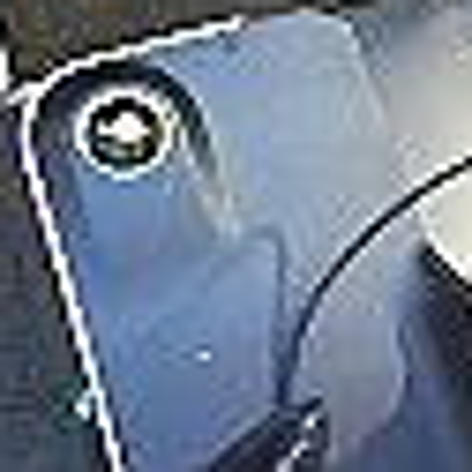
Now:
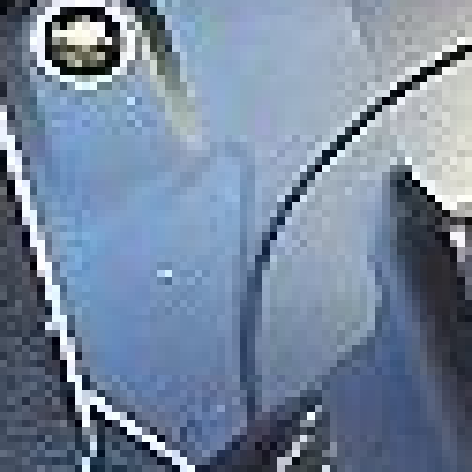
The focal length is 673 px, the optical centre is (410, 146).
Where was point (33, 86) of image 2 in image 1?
[77, 179]
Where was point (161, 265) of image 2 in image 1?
[200, 348]
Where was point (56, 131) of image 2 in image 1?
[98, 222]
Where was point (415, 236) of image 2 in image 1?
[440, 310]
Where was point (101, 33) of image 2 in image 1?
[140, 124]
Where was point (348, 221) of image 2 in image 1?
[377, 298]
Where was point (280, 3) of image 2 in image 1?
[308, 86]
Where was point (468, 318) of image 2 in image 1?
out of view
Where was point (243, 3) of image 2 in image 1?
[273, 87]
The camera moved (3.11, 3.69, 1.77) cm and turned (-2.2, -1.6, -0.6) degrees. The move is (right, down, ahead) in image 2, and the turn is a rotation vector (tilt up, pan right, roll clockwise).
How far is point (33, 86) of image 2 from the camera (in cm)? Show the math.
Match in image 1: (77, 179)
Lens distortion: small
With the camera's turn undone = (77, 179) rotated by (2.2, 1.6, 0.6) degrees = (100, 150)
Disparity in x = 100 − 33 = 67 px
Pixels from centre = 100 − 410 = -310 px
Depth = (focal length × move right − pixels from centre × move ahead) / disparity = (673 × 3.11 − (-310) × 1.77) / 67 = (2093.03 − (-548.7)) / 67 = 2641.73 / 67 = 39.4 cm
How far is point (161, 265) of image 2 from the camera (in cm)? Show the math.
Match in image 1: (200, 348)
Lens distortion: small
With the camera's turn undone = (200, 348) rotated by (2.2, 1.6, 0.6) degrees = (221, 317)
Disparity in x = 221 − 161 = 60 px
Pixels from centre = 221 − 410 = -189 px
Depth = (focal length × move right − pixels from centre × move ahead) / disparity = (673 × 3.11 − (-189) × 1.77) / 60 = (2093.03 − (-334.53)) / 60 = 2427.56 / 60 = 40.5 cm
